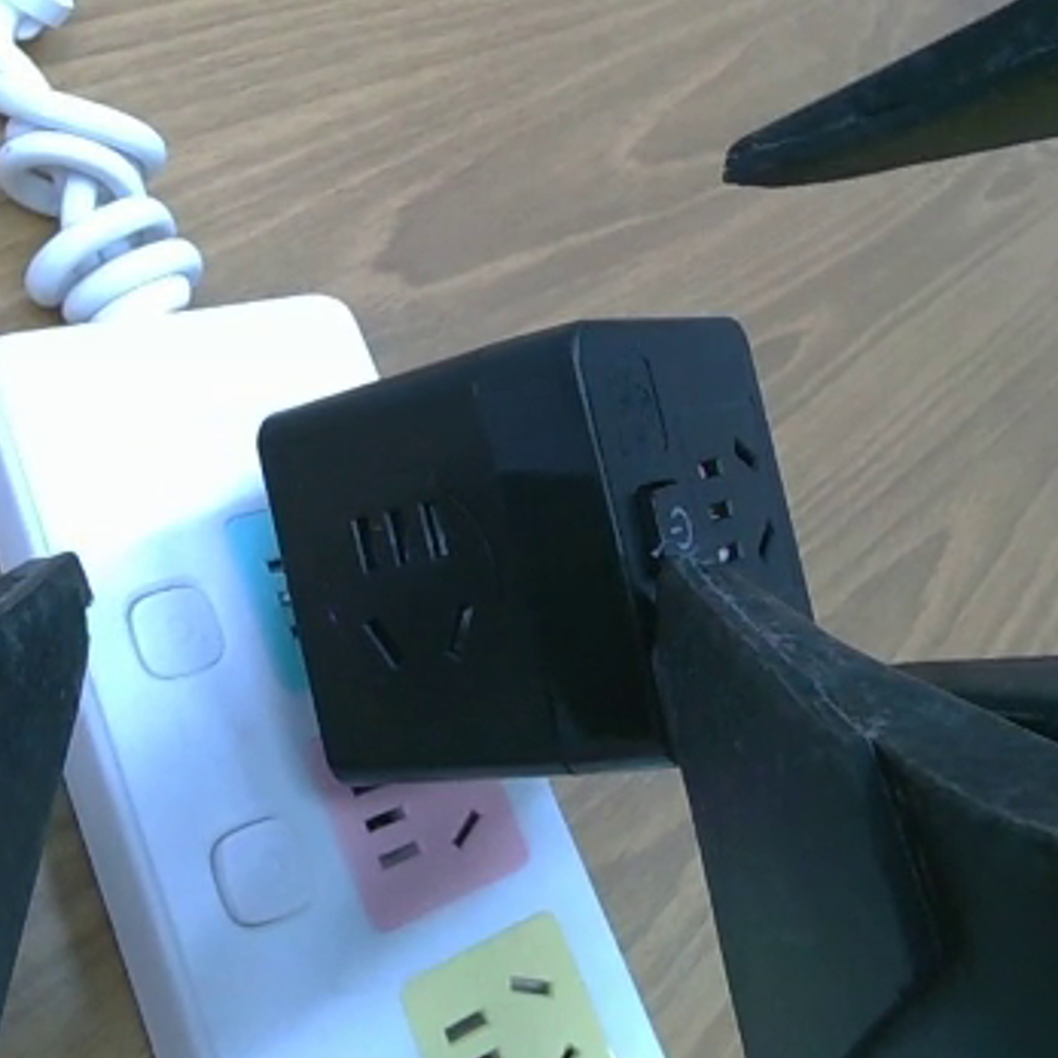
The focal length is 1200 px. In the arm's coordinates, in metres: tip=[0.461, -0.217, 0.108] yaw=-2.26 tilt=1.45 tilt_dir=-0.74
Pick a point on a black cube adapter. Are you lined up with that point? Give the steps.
Black cube adapter: at (480, 510)
Going straight down, the gripper lands at: (224, 726)
Gap right in the image ~ 0.017 m
Gap up in the image ~ 0.014 m
Image right, in the arm's axes = (cos(yaw), sin(yaw)) = (cos(-2.26), sin(-2.26)) = (-0.636, -0.772)
Image up, in the arm's axes = (-sin(yaw), cos(yaw)) = (0.772, -0.636)
Move = gap right * image right + gap up * image up = 0.017 * (-0.636, -0.772) + 0.014 * (0.772, -0.636) = (0.000, -0.022) m
New position = tip + move = (0.461, -0.217) + (0.000, -0.022) = (0.461, -0.239) m
Distance to move = sqrt(0.000**2 + (-0.022)**2) = 0.022 m
Lined up (within 0.02 m)? 0.022 >= 0.02, so no
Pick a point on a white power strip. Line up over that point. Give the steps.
White power strip: at (379, 974)
Going straight down, the gripper lands at: (224, 726)
Gap right in the image ~ 0.030 m
Gap up in the image ~ -0.036 m
Image right, in the arm's axes = (cos(yaw), sin(yaw)) = (cos(-2.26), sin(-2.26)) = (-0.636, -0.772)
Image up, in the arm's axes = (-sin(yaw), cos(yaw)) = (0.772, -0.636)
Move = gap right * image right + gap up * image up = 0.030 * (-0.636, -0.772) + (-0.036) * (0.772, -0.636) = (-0.047, 0.000) m
New position = tip + move = (0.461, -0.217) + (-0.047, 0.000) = (0.414, -0.217) m
Distance to move = sqrt((-0.047)**2 + 0.000**2) = 0.047 m
Lined up before moving (within 0.02 m)? 0.047 >= 0.02, so no
